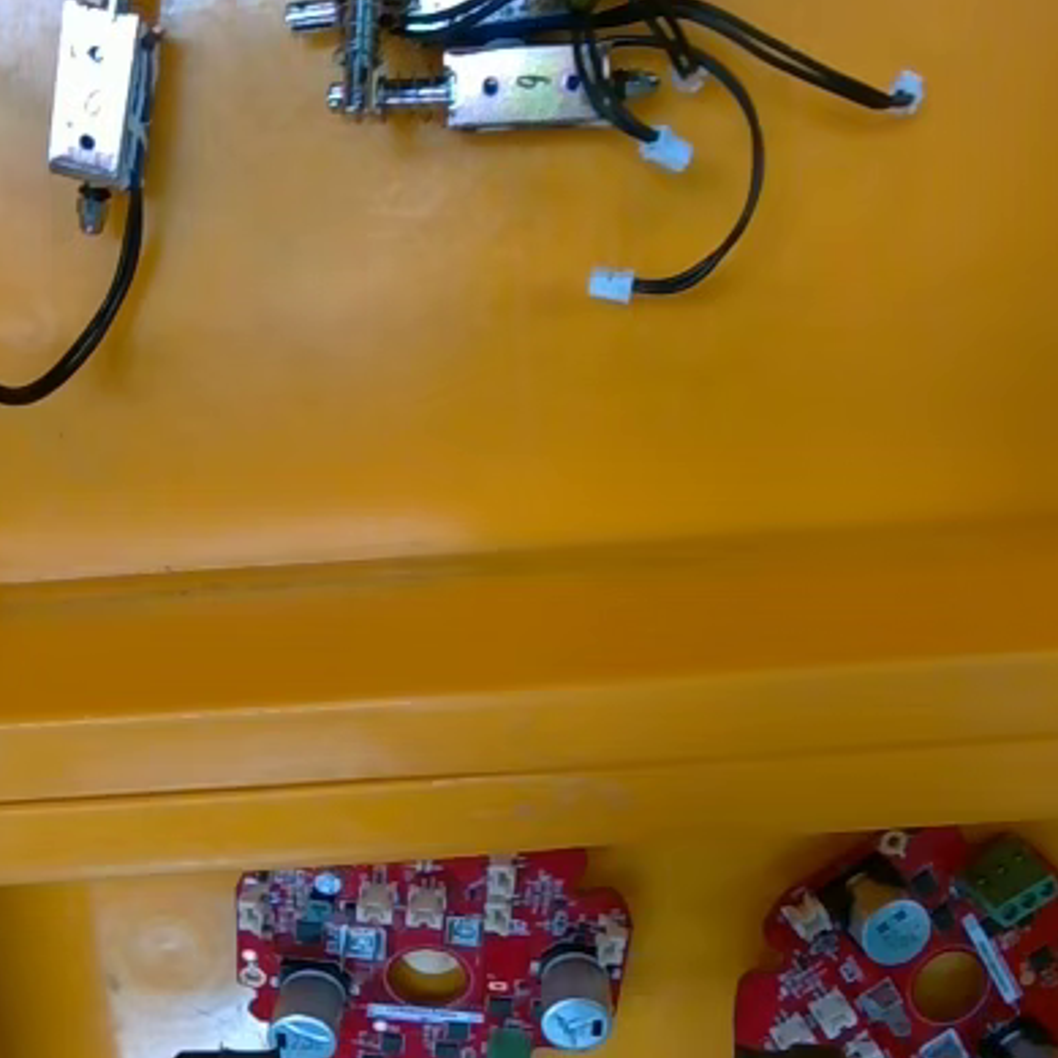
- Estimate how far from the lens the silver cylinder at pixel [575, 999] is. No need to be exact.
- 23 cm
